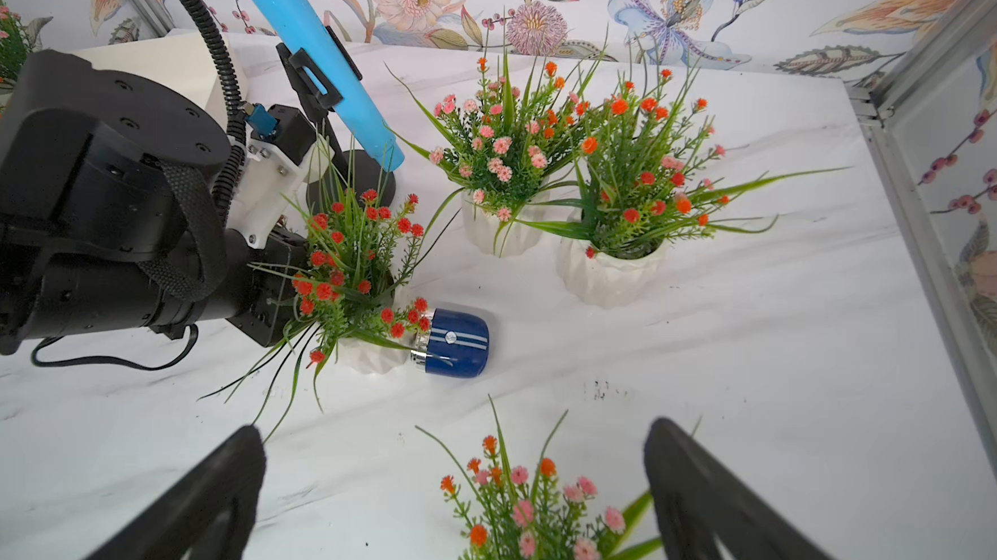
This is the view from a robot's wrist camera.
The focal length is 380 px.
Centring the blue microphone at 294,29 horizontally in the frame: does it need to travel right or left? right
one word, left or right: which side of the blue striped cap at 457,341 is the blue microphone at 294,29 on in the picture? left
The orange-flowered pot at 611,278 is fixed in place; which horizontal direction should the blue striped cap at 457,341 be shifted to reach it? right
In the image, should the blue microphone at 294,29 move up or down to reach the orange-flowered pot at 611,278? down
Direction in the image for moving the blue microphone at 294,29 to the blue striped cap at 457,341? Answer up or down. down
